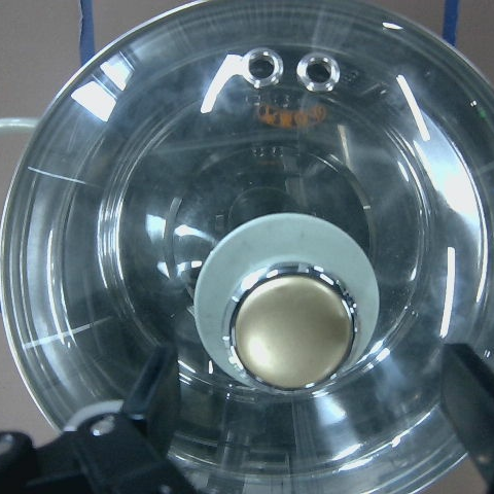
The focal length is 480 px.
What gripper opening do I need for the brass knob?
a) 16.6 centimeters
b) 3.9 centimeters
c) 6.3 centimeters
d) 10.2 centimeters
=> b)
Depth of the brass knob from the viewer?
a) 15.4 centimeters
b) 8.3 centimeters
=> a)
